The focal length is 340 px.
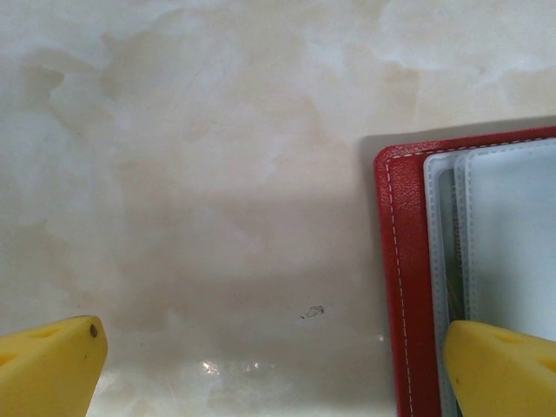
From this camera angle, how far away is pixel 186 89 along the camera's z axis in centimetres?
10.2

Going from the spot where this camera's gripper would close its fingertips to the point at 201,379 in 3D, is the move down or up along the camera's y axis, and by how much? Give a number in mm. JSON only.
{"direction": "down", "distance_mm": 19}

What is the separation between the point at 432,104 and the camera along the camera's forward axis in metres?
0.10

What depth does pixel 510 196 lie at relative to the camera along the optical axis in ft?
0.29

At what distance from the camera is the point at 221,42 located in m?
0.10

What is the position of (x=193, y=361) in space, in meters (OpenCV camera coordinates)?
(-0.025, 0.047, 0.107)

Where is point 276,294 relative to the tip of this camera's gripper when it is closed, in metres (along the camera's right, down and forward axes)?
(0.001, -0.009, 0.011)

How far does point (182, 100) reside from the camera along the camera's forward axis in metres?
0.10

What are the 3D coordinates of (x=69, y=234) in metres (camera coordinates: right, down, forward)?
(-0.064, 0.007, 0.108)

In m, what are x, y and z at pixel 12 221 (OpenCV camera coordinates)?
(-0.083, 0.003, 0.109)

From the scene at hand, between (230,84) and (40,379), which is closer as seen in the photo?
(40,379)

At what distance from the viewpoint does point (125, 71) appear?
0.10m

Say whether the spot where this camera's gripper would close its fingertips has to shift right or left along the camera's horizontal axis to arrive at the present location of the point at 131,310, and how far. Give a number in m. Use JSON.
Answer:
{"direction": "left", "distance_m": 0.045}

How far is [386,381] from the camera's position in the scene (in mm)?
104

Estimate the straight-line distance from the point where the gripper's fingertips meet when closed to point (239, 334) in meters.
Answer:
0.02

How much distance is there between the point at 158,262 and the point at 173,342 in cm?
2.6

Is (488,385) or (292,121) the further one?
(292,121)

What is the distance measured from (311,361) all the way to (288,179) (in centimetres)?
5.6

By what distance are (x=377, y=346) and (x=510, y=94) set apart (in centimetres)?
8.3

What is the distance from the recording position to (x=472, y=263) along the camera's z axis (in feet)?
0.30

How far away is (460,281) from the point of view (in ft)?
0.31

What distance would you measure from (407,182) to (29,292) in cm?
12.2

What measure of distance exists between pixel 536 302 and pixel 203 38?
0.396 ft

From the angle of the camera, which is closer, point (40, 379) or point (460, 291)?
point (40, 379)

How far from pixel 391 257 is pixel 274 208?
37mm
